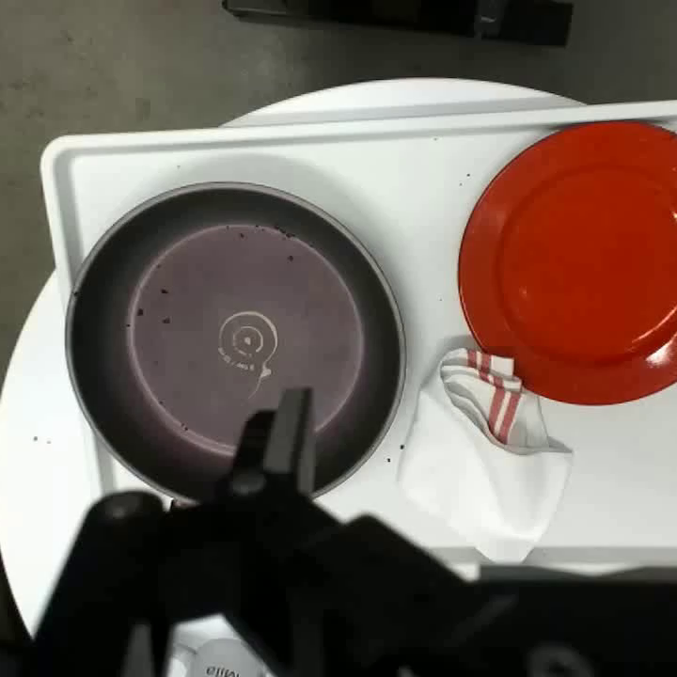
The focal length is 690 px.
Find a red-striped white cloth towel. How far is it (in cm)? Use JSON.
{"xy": [483, 468], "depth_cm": 69.1}
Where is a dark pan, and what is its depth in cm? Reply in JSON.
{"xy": [232, 307], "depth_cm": 66.8}
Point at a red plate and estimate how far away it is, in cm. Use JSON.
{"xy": [605, 245], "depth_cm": 63.3}
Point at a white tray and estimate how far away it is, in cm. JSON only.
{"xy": [395, 175], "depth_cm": 63.1}
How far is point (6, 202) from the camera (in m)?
1.439
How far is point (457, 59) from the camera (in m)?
1.301
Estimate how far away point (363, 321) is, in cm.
66.2
